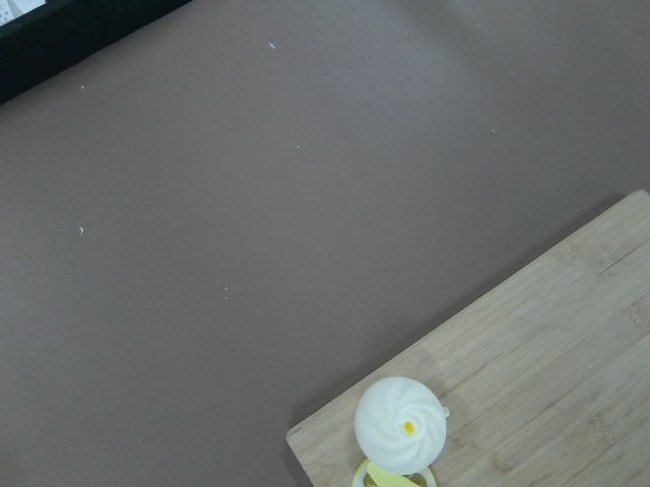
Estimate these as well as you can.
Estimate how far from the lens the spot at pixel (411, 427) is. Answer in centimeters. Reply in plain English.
The spot at pixel (411, 427) lies at roughly 28.6cm from the camera.
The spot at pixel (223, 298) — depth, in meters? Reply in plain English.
The camera sees the spot at pixel (223, 298) at a depth of 0.355m.
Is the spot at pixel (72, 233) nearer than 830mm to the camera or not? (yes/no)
Yes.
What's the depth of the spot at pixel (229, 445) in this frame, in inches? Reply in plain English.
From where the picture was taken, the spot at pixel (229, 445) is about 13.1in away.
